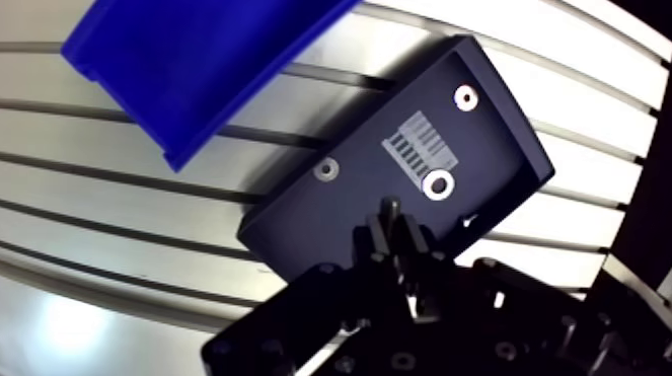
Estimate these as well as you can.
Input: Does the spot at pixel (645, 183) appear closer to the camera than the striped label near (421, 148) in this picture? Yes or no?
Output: No
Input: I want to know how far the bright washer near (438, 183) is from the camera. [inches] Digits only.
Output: 11.2
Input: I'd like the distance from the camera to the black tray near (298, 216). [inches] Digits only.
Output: 11.4
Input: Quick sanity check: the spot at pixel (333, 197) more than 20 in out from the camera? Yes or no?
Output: No
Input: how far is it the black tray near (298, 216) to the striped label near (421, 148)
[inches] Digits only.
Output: 4.0
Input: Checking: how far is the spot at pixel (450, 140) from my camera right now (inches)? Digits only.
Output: 10.7
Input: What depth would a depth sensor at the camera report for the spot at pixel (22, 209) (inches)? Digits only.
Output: 11.0
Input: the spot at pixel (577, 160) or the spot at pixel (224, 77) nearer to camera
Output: spot at pixel (224, 77)
